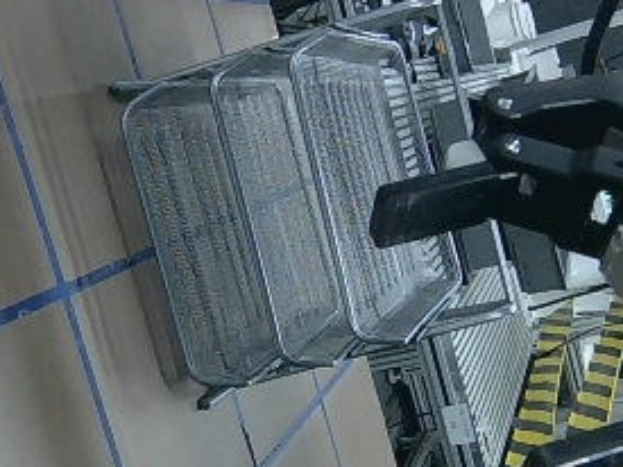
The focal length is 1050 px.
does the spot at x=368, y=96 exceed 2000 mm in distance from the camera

nope

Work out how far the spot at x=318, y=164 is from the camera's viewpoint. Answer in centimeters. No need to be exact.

about 84 cm

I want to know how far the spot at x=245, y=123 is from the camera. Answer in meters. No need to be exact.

about 0.89 m

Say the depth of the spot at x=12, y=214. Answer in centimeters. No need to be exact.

about 71 cm

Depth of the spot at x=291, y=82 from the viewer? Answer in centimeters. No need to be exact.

about 94 cm

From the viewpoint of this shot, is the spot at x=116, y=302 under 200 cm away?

yep

